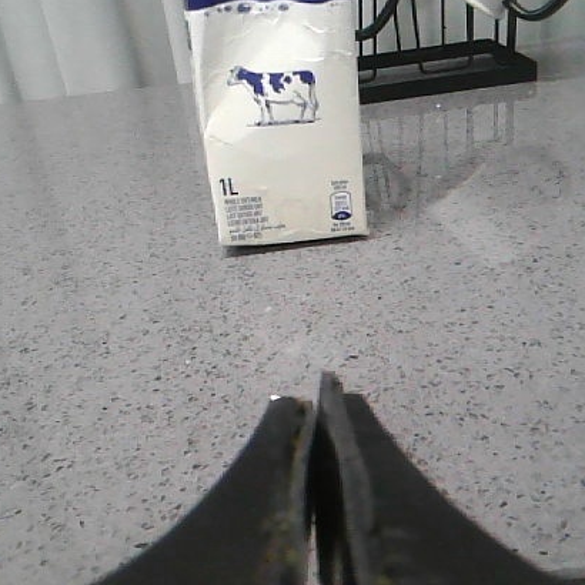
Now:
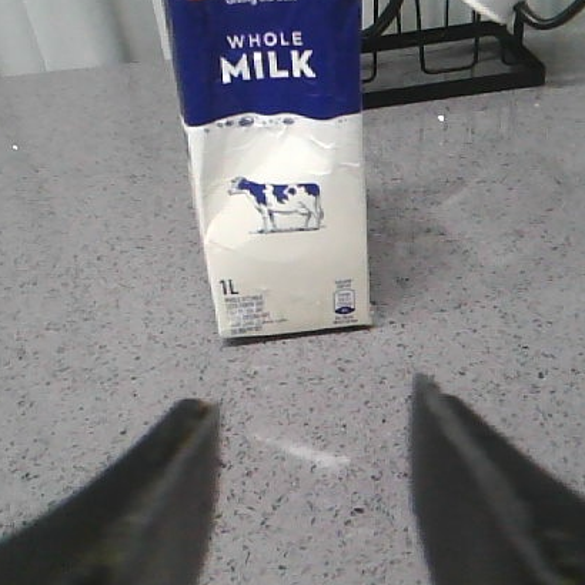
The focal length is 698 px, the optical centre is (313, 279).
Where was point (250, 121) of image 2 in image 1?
[247, 8]
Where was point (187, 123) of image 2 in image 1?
[188, 9]
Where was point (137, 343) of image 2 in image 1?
[140, 259]
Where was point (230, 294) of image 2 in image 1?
[229, 195]
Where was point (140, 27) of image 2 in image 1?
[156, 54]
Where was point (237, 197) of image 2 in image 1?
[236, 88]
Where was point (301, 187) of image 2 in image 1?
[296, 75]
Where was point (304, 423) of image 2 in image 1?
[301, 303]
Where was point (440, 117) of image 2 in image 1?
[437, 105]
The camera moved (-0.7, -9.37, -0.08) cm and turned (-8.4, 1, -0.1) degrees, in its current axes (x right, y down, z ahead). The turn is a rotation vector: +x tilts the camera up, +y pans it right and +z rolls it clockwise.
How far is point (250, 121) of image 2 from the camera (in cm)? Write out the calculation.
Match in image 1: (247, 8)
Lens distortion: small
Without the rotation = (247, 8) rotated by (8.4, -1, 0.1) degrees = (230, -119)
Parallax in y = -119 - 121 = -240 px
Pixels from centre = -119 - 279 = -398 px
Depth = (focal length * move down - pixels from centre * move ahead) / parallax = (698 * (-9.37) - (-398) * (-0.08)) / (-240) = (-6540.26 - 31.84) / (-240) = -6572.1 / (-240) = 27.4 cm
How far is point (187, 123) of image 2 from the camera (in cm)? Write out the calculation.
Match in image 1: (188, 9)
Lens distortion: small
Without the rotation = (188, 9) rotated by (8.4, -1, 0.1) degrees = (166, -118)
Parallax in y = -118 - 123 = -241 px
Pixels from centre = -118 - 279 = -397 px
Depth = (focal length * move down - pixels from centre * move ahead) / parallax = (698 * (-9.37) - (-397) * (-0.08)) / (-241) = (-6540.26 - 31.76) / (-241) = -6572.02 / (-241) = 27.3 cm
